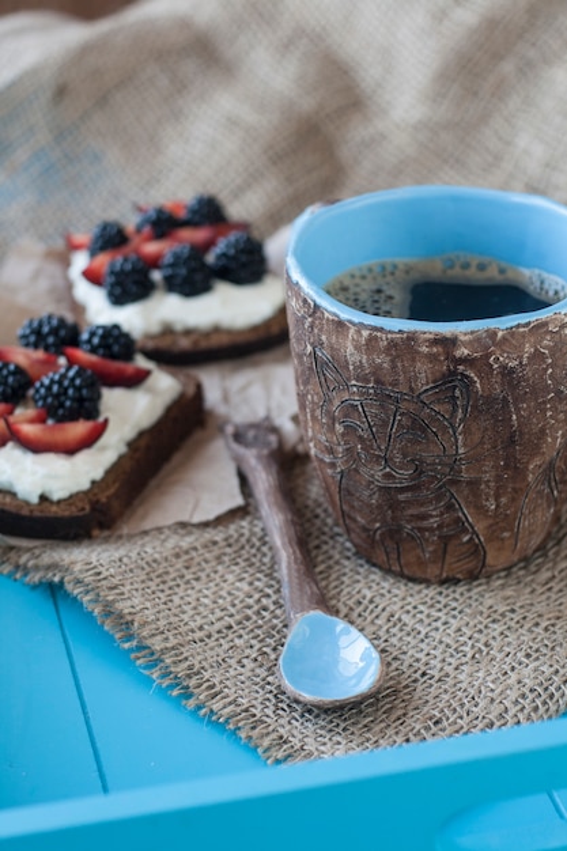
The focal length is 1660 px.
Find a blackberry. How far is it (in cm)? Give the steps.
Position in the image: (68, 394)
Edges: (33, 393), (99, 396)
Apparent size = √((99 - 33)² + (396 - 393)²) = 66 px
True size ≈ 2.4 cm
Depth = focal length × true size / apparent size = 1660 × 2.4 / 66 = 60.4 cm
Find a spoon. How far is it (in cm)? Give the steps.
Position in the image: (307, 613)
Edges: (245, 426), (343, 703)
Apparent size = √((343 - 245)² + (703 - 426)²) = 294 px
True size ≈ 9.3 cm
Depth = focal length × true size / apparent size = 1660 × 9.3 / 294 = 52.5 cm
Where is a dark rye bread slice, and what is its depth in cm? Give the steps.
Position in the image: (214, 341)
Edges: (142, 352), (286, 332)
Apparent size = √((286 - 142)² + (352 - 332)²) = 145 px
True size ≈ 6.0 cm
Depth = focal length × true size / apparent size = 1660 × 6.0 / 145 = 68.7 cm
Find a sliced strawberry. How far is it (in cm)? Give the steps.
Position in the image: (57, 435)
Edges: (11, 435), (102, 434)
Apparent size = √((102 - 11)² + (435 - 434)²) = 91 px
True size ≈ 3.2 cm
Depth = focal length × true size / apparent size = 1660 × 3.2 / 91 = 58.4 cm
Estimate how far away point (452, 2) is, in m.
0.735
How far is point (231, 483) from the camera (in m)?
0.604
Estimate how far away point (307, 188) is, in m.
0.785
